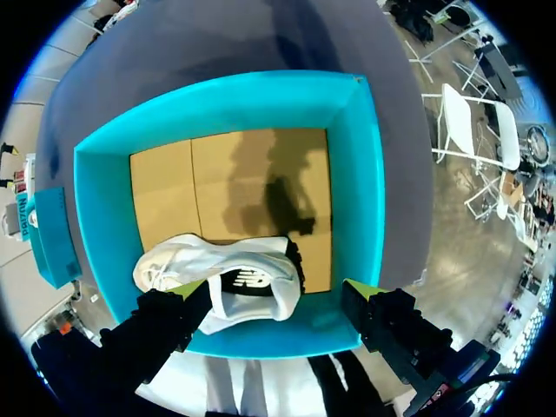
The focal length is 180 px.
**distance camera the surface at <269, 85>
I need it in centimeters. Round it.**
13

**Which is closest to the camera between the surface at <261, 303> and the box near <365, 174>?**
box near <365, 174>

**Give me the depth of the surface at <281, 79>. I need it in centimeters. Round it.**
12

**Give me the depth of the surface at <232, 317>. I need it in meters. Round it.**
0.20

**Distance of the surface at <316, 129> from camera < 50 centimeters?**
Yes.

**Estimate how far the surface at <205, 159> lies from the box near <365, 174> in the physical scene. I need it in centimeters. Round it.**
23

